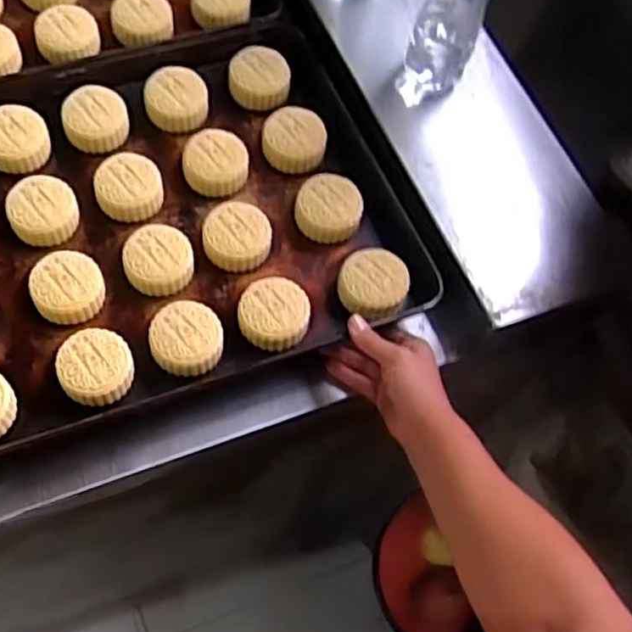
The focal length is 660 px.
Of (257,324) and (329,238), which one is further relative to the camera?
(329,238)

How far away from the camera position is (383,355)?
1.932 ft

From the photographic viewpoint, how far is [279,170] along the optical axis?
0.74 meters

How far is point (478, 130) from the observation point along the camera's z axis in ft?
3.73

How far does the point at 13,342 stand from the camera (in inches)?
23.74

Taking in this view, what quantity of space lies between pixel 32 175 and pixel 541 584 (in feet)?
1.94

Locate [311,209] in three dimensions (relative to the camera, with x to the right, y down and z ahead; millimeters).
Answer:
(-7, -100, 690)

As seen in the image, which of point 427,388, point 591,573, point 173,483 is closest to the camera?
point 591,573

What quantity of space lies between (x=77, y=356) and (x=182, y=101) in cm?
31.8

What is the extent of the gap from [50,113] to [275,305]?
0.33 m

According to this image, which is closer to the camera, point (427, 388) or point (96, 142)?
point (427, 388)

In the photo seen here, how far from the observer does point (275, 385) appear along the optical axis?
0.63 meters

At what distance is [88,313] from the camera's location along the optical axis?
61.4cm

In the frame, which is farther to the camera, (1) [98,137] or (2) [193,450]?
(1) [98,137]

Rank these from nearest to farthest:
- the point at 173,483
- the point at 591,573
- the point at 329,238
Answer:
1. the point at 591,573
2. the point at 329,238
3. the point at 173,483

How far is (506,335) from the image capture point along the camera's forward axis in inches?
38.34

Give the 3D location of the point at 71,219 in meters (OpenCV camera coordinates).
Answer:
(-0.243, -0.091, 0.662)

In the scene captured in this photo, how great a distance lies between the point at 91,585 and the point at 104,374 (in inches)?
35.27

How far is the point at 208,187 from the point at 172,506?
773 mm

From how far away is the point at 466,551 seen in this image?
47.7 centimetres

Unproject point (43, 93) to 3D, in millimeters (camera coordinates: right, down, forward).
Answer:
(-288, -226, 723)

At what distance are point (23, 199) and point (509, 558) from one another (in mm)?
542

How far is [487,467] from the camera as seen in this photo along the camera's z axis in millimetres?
508
